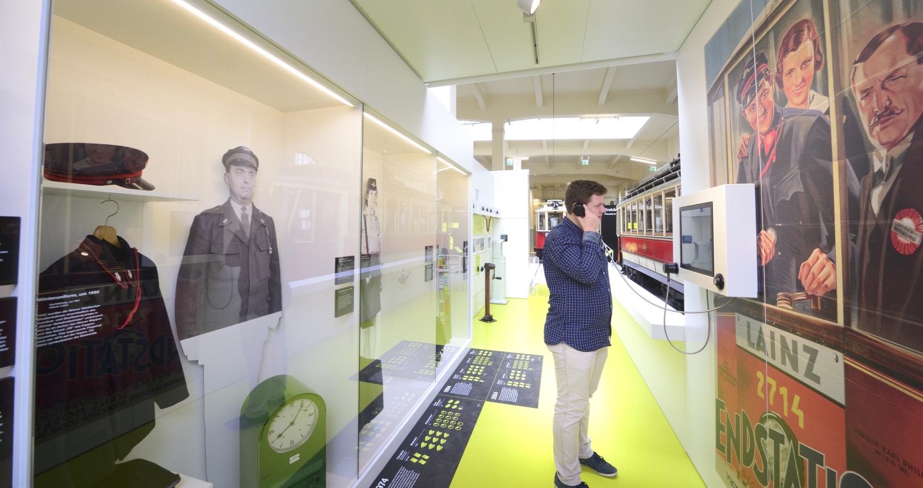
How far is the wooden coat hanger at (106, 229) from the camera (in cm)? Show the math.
Edges: (109, 195), (111, 244)
True size: about 17.1 cm
Size in the image = sqrt((111 - 109)^2 + (244 - 195)^2) = 49 px
Focal length: about 320 px
Depth = focal length * true size / size in the image = 320 * 17.1 / 49 = 111.7 cm
